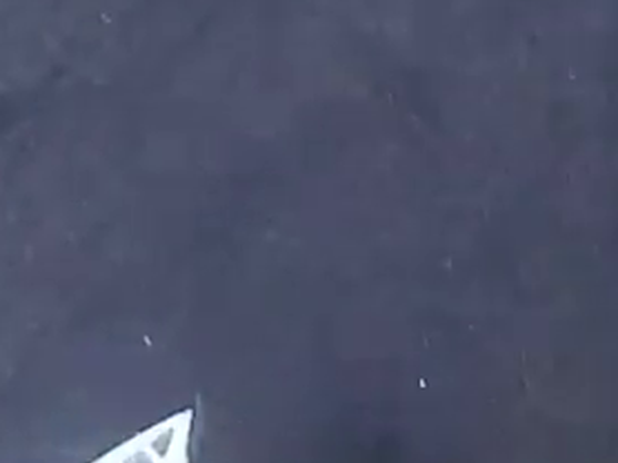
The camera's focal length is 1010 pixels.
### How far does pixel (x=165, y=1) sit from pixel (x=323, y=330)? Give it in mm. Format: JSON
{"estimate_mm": 61}

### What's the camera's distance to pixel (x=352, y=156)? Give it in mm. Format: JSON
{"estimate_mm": 174}

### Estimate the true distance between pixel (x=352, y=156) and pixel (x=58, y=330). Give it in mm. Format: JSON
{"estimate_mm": 58}

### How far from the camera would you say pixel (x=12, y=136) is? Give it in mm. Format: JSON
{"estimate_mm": 170}

